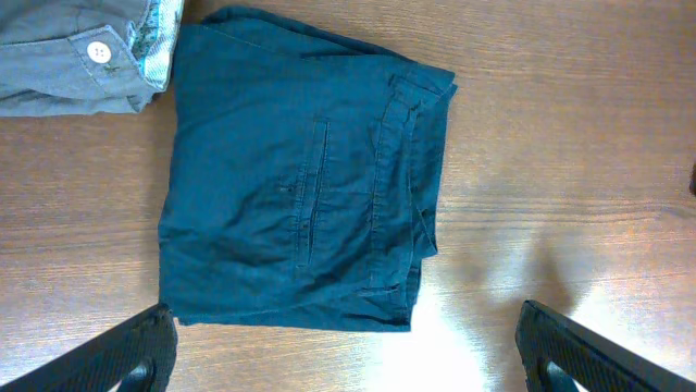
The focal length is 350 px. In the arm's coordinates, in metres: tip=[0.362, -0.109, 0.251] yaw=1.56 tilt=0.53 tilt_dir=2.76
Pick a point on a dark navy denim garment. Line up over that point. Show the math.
Dark navy denim garment: at (298, 221)
Going straight down, the gripper lands at: (294, 242)
Offset right in the picture ≈ 0.004 m
Offset up in the picture ≈ 0.019 m
Picture right, in the arm's axes = (cos(yaw), sin(yaw)) = (cos(1.56), sin(1.56)) = (0.011, 1.000)
Picture up, in the arm's axes = (-sin(yaw), cos(yaw)) = (-1.000, 0.011)
Move = offset right * picture right + offset up * picture up = 0.004 * (0.011, 1.000) + 0.019 * (-1.000, 0.011) = (-0.019, 0.004) m
New position = tip + move = (0.362, -0.109) + (-0.019, 0.004) = (0.343, -0.105) m
Length of the move = sqrt((-0.019)^2 + 0.004^2) = 0.019 m
Lined up already (within 0.02 m)? 0.019 < 0.02, so yes
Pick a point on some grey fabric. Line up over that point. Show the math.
Grey fabric: at (54, 83)
Going straight down, the gripper lands at: (294, 242)
Offset right in the picture ≈ -0.186 m
Offset up in the picture ≈ 0.125 m
Picture right, in the arm's axes = (cos(yaw), sin(yaw)) = (cos(1.56), sin(1.56)) = (0.011, 1.000)
Picture up, in the arm's axes = (-sin(yaw), cos(yaw)) = (-1.000, 0.011)
Move = offset right * picture right + offset up * picture up = -0.186 * (0.011, 1.000) + 0.125 * (-1.000, 0.011) = (-0.127, -0.185) m
New position = tip + move = (0.362, -0.109) + (-0.127, -0.185) = (0.235, -0.294) m
Length of the move = sqrt((-0.127)^2 + (-0.185)^2) = 0.224 m
Lined up already (within 0.02 m)? 0.224 >= 0.02, so no
